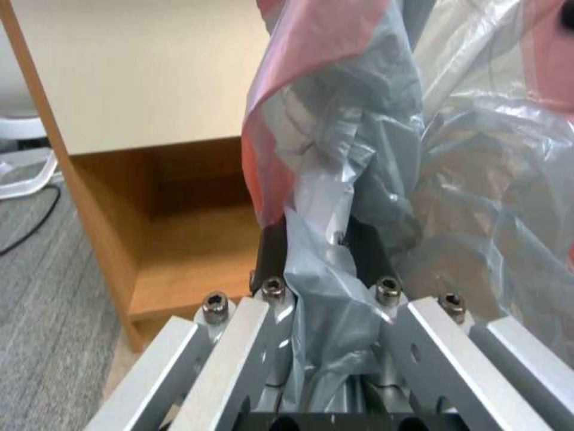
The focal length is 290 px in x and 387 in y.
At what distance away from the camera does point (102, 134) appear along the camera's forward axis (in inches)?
12.38

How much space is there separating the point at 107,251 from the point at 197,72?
227mm

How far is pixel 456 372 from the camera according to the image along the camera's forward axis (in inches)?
2.54

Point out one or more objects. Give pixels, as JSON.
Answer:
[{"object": "garbage bag", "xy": [334, 179]}]

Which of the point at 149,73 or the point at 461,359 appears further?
the point at 149,73

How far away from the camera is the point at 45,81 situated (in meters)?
0.282

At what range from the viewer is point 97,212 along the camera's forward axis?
37.3cm

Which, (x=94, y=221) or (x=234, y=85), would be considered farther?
(x=94, y=221)

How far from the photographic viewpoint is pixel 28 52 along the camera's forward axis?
0.272 metres

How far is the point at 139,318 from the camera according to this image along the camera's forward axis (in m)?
0.445

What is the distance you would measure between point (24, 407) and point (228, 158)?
0.471m

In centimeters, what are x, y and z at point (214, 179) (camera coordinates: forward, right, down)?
(67.8, -16.7, -6.2)

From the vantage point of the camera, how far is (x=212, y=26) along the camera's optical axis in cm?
28.6

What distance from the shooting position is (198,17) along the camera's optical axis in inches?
11.03

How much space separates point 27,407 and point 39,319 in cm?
13.5

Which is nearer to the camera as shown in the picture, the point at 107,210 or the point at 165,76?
the point at 165,76

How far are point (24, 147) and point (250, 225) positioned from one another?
0.773 metres

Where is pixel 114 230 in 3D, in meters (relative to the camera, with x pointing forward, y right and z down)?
(0.416, -0.247, 0.016)
